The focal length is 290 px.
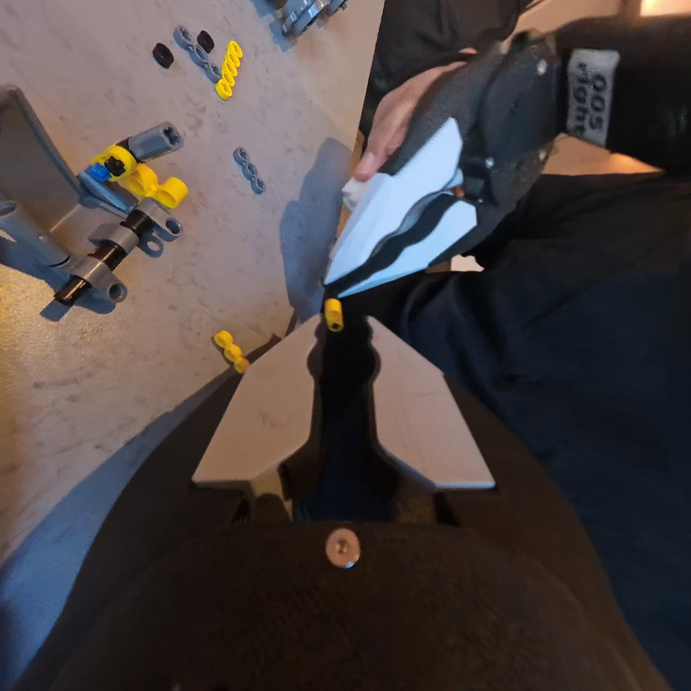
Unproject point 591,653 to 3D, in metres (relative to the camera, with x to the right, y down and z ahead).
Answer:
(0.033, 0.042, 0.039)

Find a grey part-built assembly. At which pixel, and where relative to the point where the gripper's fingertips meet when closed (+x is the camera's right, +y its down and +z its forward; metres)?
(49, 209), offset (-0.093, -0.028, -0.061)

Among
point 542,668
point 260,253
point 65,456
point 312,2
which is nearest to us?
point 542,668

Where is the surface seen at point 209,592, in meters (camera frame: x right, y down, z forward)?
(-0.021, 0.038, 0.045)

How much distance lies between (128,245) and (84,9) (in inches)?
3.78

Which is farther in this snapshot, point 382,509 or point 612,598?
point 382,509

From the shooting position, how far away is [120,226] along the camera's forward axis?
0.324 feet

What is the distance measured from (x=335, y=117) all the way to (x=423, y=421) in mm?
281

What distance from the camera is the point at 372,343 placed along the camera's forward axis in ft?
0.36

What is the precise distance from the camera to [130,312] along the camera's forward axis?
0.11m

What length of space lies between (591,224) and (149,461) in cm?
37.5

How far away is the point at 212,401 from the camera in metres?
0.08

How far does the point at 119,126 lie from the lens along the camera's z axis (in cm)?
11.4

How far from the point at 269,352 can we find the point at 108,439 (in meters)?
0.06

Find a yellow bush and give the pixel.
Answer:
(334,315)

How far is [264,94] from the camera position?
184 mm

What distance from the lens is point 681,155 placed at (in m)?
0.11

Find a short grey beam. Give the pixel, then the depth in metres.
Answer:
(248, 171), 0.161 metres

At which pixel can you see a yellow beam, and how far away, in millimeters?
(229, 70), 158 millimeters

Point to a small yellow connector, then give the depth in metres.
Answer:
[230, 351], 0.135 metres

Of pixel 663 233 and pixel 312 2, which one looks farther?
pixel 663 233

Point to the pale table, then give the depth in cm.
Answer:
[224,261], 14.6 cm

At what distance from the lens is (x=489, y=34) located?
793 millimetres
